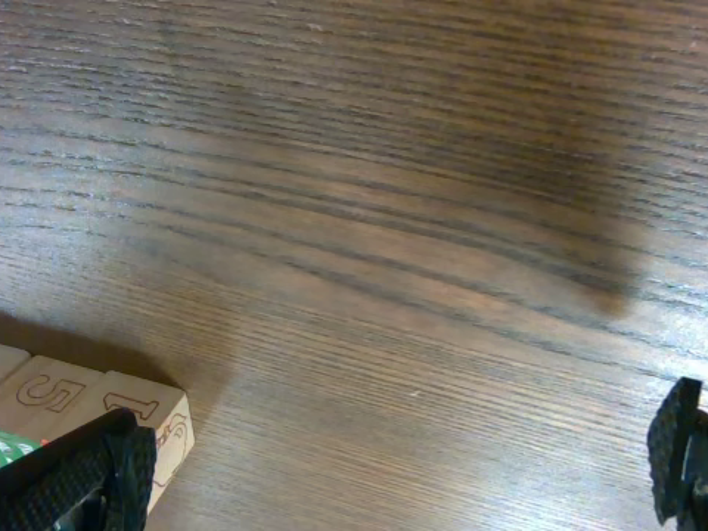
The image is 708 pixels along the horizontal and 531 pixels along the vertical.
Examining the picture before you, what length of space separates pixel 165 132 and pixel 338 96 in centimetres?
4.4

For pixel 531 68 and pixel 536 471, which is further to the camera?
pixel 536 471

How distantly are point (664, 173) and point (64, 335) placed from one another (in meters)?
0.181

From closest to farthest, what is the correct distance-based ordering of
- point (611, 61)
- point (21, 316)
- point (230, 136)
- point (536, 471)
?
point (611, 61), point (230, 136), point (536, 471), point (21, 316)

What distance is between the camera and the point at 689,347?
4.17 inches

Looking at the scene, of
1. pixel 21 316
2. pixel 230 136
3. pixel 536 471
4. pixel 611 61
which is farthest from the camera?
pixel 21 316

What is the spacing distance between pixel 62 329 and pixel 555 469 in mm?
165

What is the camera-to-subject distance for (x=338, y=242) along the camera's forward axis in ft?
0.384

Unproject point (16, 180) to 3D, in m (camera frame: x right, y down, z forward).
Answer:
(-0.092, -0.023, 0.135)

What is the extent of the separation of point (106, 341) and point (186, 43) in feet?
0.346

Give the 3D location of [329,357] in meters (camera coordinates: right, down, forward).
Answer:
(-0.007, 0.027, 0.139)

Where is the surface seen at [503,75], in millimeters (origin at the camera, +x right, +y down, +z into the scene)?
(28, -35, 88)

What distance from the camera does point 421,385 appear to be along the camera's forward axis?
0.442ft

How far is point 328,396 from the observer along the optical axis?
0.484 ft

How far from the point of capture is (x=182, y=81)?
10.6 centimetres

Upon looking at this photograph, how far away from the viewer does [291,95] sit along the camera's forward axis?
0.101 m

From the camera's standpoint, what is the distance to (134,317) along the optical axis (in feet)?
0.500

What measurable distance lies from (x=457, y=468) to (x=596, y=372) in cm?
5.7

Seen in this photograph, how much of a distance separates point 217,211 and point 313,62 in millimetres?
46

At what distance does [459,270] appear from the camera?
0.367 ft

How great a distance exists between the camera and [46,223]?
5.54 inches

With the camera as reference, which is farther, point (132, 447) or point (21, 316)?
point (21, 316)

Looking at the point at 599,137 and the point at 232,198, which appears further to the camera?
the point at 232,198
